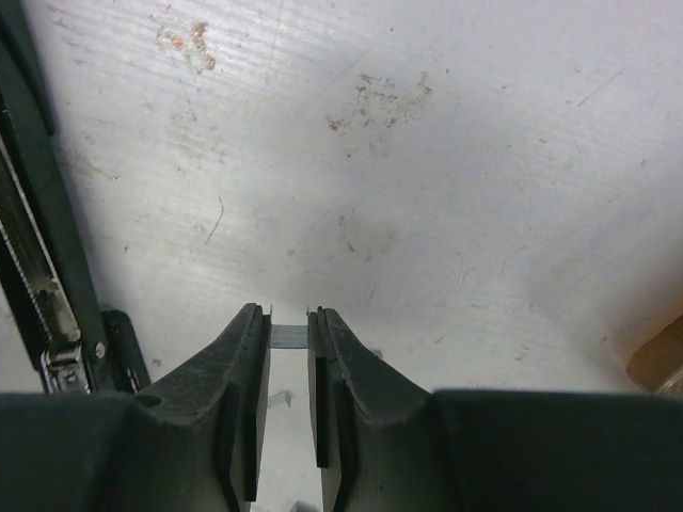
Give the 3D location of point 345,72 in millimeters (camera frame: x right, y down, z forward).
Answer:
(1, -64, 163)

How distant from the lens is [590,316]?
0.666ft

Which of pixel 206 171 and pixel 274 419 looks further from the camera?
pixel 274 419

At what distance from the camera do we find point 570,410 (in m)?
0.03

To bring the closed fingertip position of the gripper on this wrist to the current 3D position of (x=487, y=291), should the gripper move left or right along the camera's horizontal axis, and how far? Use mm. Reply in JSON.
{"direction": "right", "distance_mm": 76}

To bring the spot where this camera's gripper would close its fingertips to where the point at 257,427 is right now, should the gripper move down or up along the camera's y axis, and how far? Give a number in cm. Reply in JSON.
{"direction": "down", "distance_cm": 2.0}

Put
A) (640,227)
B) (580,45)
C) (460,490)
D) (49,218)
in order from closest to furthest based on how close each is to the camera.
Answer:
(460,490)
(49,218)
(580,45)
(640,227)

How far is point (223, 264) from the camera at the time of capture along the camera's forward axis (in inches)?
7.14

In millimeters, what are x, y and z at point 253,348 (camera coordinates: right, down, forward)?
(-20, 20, 102)

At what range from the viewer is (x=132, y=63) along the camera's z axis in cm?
15.4

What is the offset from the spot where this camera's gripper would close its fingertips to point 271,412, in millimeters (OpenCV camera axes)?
(-14, 52, 57)

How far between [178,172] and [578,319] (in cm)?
17.3

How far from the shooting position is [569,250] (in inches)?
7.57

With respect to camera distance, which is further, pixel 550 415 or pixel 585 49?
pixel 585 49

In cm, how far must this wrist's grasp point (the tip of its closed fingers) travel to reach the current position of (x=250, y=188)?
5.3

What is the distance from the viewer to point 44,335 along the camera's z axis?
0.520 feet

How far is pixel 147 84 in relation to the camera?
15.7 cm

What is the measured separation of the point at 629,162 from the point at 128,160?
7.37 inches

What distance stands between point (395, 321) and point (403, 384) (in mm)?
112

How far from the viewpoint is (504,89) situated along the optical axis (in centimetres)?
17.0

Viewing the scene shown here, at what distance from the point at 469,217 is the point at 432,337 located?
0.05m

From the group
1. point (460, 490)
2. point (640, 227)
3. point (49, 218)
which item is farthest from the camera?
point (640, 227)

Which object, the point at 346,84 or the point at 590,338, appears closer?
the point at 346,84

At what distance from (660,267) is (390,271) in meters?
0.11

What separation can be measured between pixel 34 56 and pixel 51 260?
70 mm

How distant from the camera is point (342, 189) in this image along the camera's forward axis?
0.18 meters

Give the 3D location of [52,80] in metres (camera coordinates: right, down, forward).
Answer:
(-0.102, -0.062, 0.153)
